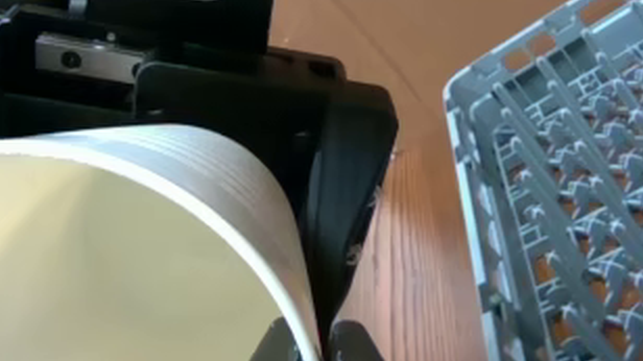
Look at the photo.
Operator: I'd like the distance from the camera to the point at x=598, y=297. I need it in millimeters.
Robot: 571mm
Operator: Roughly how much farther back than the point at x=153, y=289 is the point at x=633, y=295, in millimeters?
Robot: 410mm
Operator: How far is the point at x=633, y=295 from the point at x=556, y=19, in millimeters?
Robot: 310mm
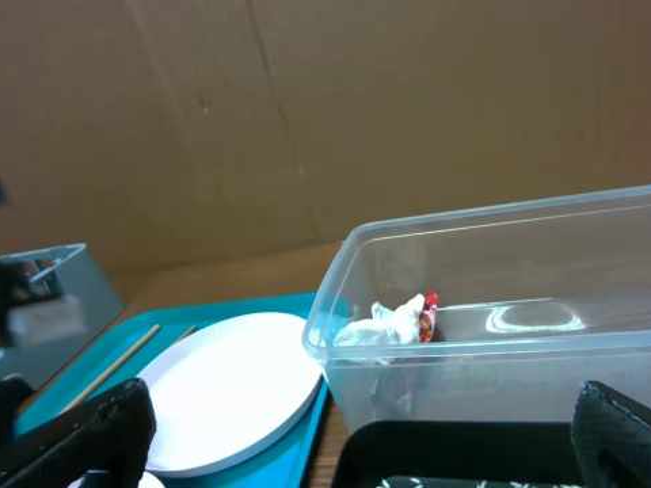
Operator: I'd like the distance from the camera to the point at x=535, y=332. I need it in millimeters.
Robot: 362mm
Operator: Roughly how much farther back than the point at x=52, y=331 is the point at x=22, y=225, in millimeters?
Robot: 441mm
Operator: How far is the point at x=41, y=389 from the point at x=52, y=331, in millimeters?
Robot: 260mm
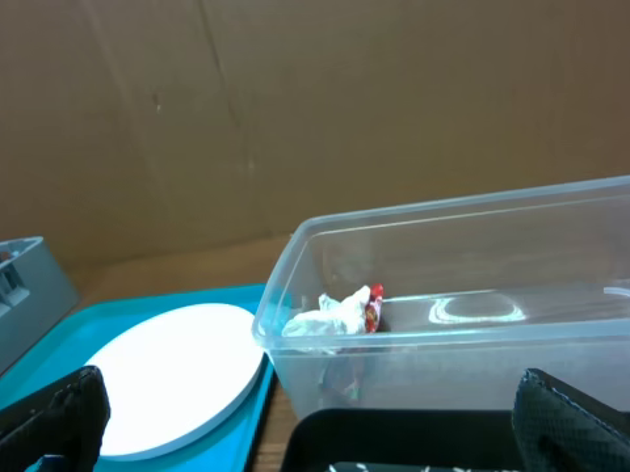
Operator: I'd like the distance from the camera to the point at x=320, y=390. I need it in millimeters.
Robot: 272mm
Operator: Roughly how much farther back than the point at x=318, y=252 is the point at x=520, y=108, in millimeters?
Robot: 116mm
Operator: How far is the point at x=214, y=228 from the point at x=318, y=252, in millimeters?
Robot: 287mm
